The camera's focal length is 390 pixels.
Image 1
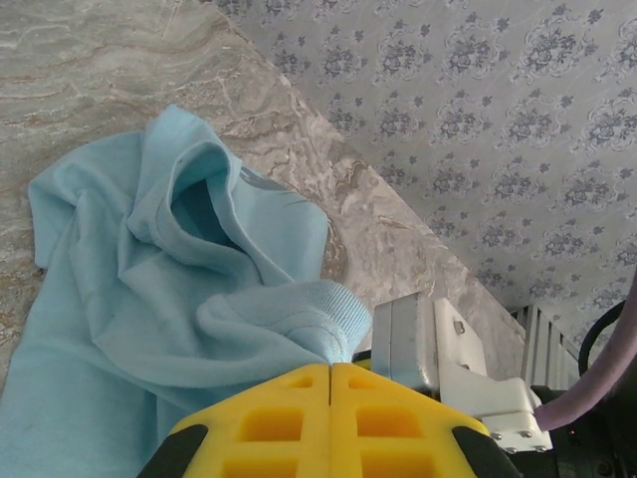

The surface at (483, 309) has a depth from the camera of 54 centimetres.
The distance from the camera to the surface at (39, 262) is 26 centimetres.
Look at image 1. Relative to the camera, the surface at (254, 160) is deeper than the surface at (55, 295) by 17 centimetres.
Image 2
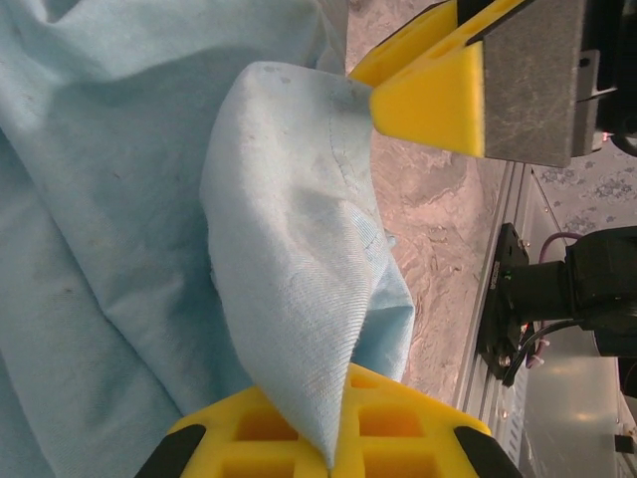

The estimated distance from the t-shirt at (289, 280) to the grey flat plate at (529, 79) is 10 centimetres.
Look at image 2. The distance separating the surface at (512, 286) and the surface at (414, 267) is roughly 16 centimetres.
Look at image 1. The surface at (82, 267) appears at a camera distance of 25 centimetres.
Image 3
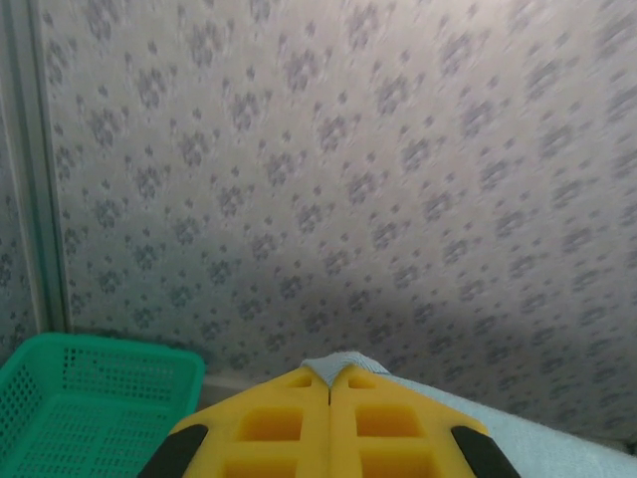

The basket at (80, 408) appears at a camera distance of 60 centimetres.
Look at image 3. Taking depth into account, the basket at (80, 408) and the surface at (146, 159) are 41 centimetres apart.
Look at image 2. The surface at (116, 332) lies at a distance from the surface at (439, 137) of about 13 centimetres.
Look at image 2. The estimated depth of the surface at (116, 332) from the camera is 14 centimetres.
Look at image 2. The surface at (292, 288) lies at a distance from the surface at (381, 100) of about 8 centimetres.
